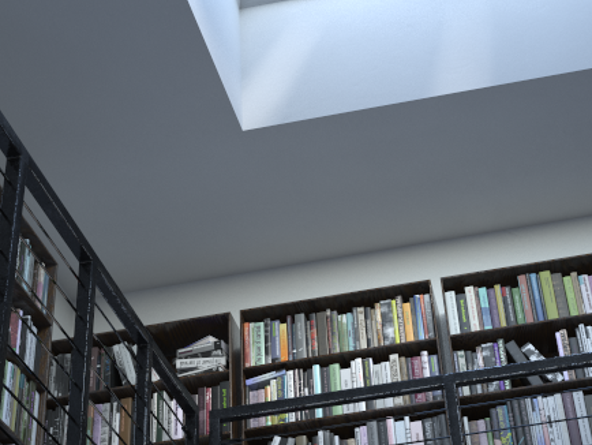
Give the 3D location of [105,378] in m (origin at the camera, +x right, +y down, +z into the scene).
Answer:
(-0.83, 0.68, 5.36)

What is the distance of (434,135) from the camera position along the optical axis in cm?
504

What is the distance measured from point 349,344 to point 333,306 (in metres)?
0.24

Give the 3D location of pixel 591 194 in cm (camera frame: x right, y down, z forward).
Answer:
(134, -13, 544)

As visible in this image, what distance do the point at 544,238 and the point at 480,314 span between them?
25.7 inches

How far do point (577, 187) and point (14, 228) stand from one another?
10.2ft

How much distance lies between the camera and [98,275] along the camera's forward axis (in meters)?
3.56

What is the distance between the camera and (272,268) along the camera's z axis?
581cm

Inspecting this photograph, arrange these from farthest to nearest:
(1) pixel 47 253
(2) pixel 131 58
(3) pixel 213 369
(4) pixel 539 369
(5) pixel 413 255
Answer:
(5) pixel 413 255 > (3) pixel 213 369 > (1) pixel 47 253 > (2) pixel 131 58 > (4) pixel 539 369

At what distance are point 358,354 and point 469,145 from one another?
1.01 metres

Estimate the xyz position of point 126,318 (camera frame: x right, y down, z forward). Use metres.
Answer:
(-0.52, 0.30, 3.77)

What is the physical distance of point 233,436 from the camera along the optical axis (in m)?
5.08

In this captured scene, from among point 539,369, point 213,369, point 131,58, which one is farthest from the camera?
point 213,369

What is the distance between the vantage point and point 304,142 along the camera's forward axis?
504 centimetres

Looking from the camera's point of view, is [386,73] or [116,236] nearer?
[386,73]

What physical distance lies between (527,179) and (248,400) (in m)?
1.55

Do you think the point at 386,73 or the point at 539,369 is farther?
the point at 386,73

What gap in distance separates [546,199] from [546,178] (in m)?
0.17

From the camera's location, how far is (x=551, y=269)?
17.1 ft

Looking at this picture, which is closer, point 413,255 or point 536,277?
point 536,277

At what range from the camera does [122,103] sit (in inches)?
188

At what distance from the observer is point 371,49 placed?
505 centimetres

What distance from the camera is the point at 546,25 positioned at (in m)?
4.91
